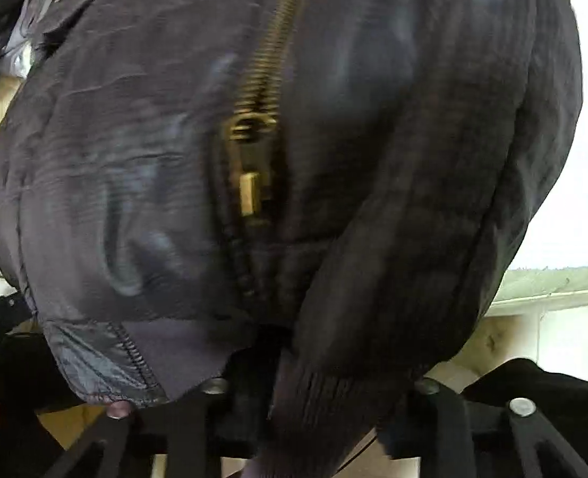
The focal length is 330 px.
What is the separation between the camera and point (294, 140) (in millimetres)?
82

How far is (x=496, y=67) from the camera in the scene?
65mm

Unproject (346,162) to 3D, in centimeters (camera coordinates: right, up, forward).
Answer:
(1.3, 1.9, 7.9)

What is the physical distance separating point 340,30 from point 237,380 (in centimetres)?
9.9

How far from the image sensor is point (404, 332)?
2.88 inches

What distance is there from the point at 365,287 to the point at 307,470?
6.0 centimetres

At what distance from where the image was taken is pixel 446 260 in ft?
0.23

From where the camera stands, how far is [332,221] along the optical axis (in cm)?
8.2

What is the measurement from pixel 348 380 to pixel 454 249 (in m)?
0.04

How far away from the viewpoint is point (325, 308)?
0.254 ft

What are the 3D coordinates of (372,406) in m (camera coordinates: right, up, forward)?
(0.020, -0.044, 0.076)

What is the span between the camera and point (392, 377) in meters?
0.08

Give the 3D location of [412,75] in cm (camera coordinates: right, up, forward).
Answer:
(2.9, 4.1, 7.1)

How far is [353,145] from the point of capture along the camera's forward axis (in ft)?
0.25

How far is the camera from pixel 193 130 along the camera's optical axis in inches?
3.63

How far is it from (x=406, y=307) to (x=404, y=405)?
0.092 feet

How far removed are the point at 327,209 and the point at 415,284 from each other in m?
0.03

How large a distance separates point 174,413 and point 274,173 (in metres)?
0.07
